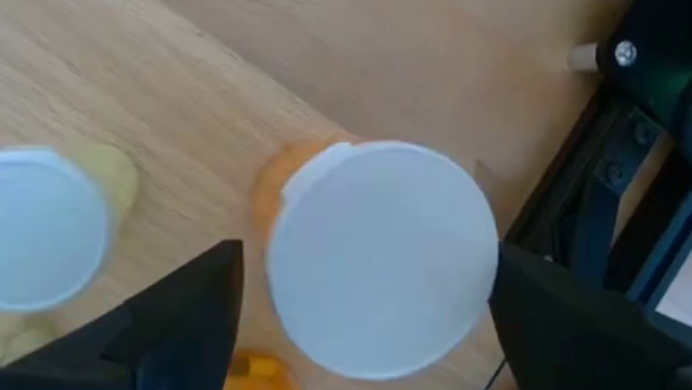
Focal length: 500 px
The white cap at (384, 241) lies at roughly 0.09 m from the camera.
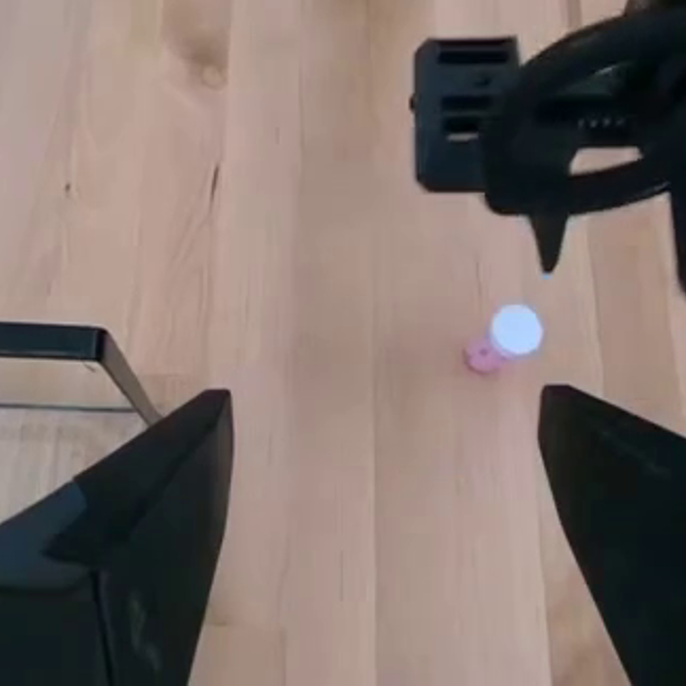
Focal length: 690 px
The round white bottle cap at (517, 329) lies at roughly 0.35 m from the camera.
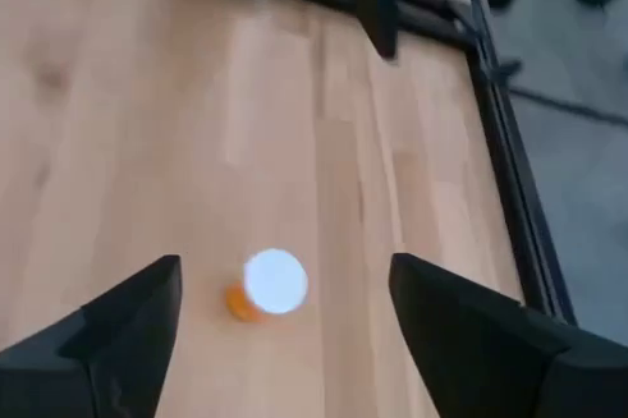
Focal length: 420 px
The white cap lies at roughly 0.29 m from the camera.
